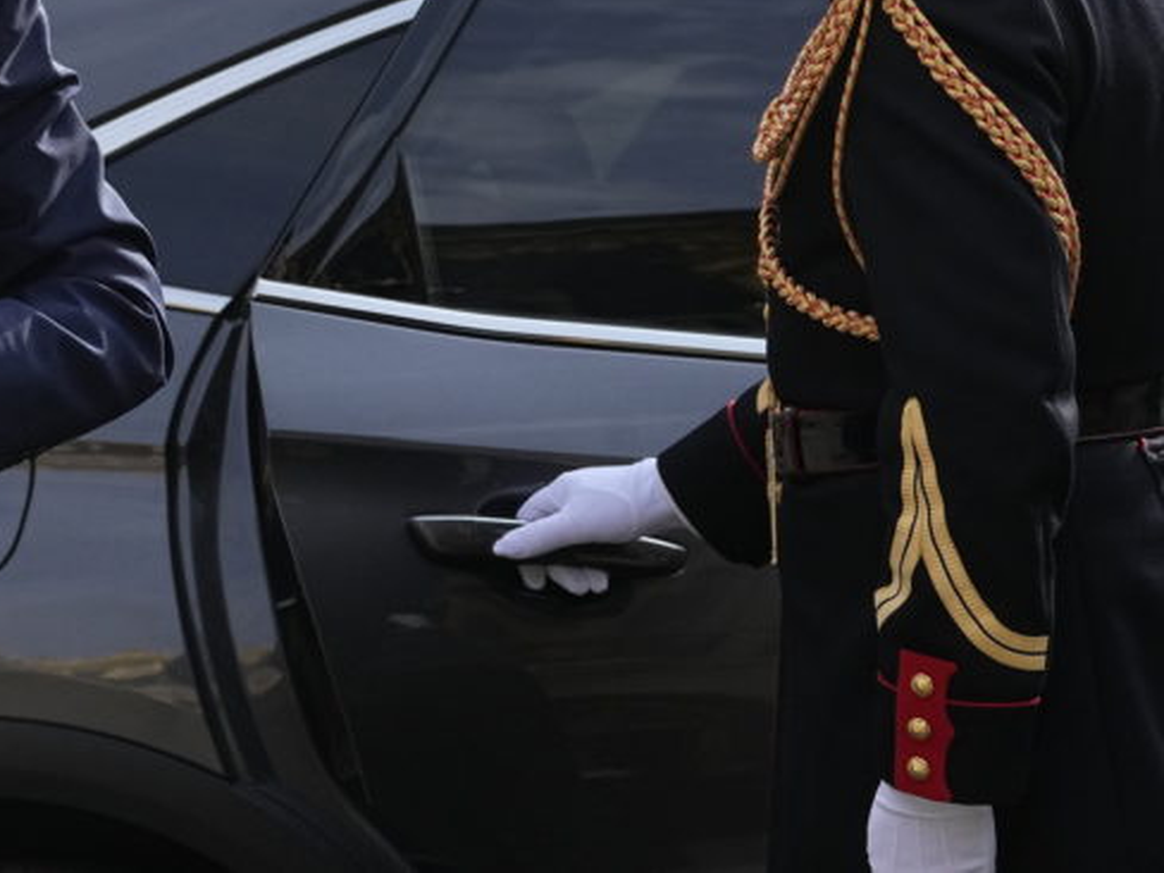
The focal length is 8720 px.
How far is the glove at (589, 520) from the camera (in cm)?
633.0
